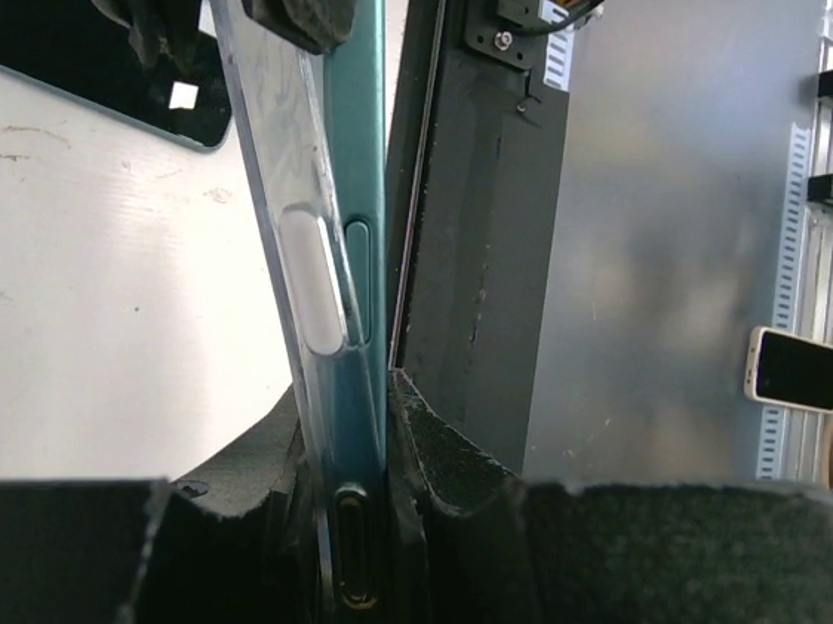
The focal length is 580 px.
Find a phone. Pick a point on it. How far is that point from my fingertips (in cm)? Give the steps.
Where the fingertips would meet: at (359, 379), depth ≈ 14.9 cm
Phone: at (789, 374), depth ≈ 61.2 cm
Ahead = object depth - fingertip depth = 61.2 - 14.9 = 46.3 cm
Right of the fingertips ≈ 45.8 cm
Down from the fingertips ≈ 5.1 cm
Straight-line distance = √(ahead² + right² + down²) = √(46.3² + 45.8² + 5.1²) = 65.3 cm
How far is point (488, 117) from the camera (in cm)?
46.3
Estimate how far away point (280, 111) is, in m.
0.08
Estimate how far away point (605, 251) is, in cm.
51.8
